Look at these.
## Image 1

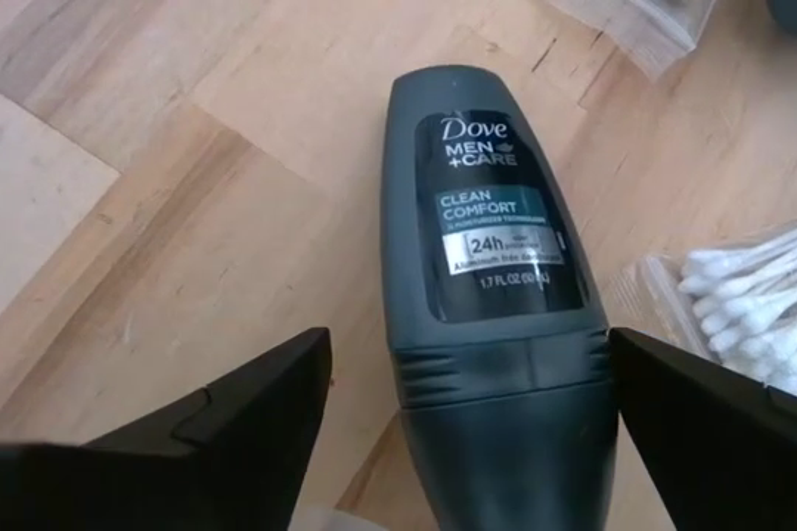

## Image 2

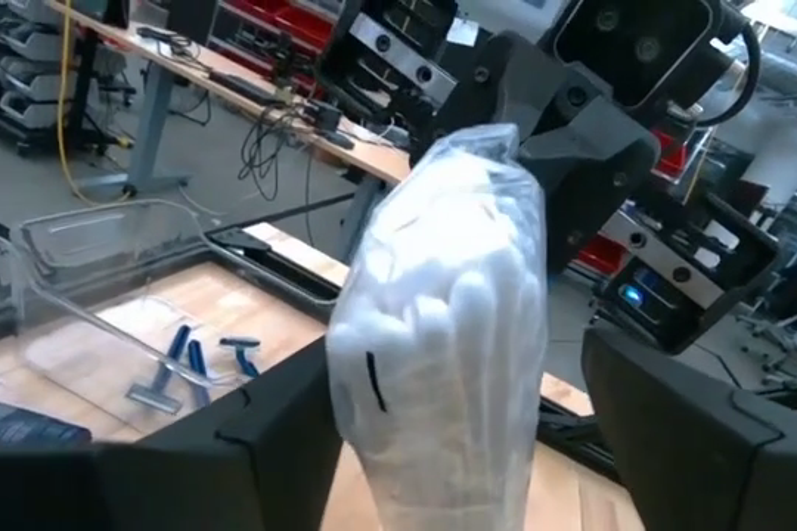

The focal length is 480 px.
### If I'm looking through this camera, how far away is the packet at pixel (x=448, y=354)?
0.070 m

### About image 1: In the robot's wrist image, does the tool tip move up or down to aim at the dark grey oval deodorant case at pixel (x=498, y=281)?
Up

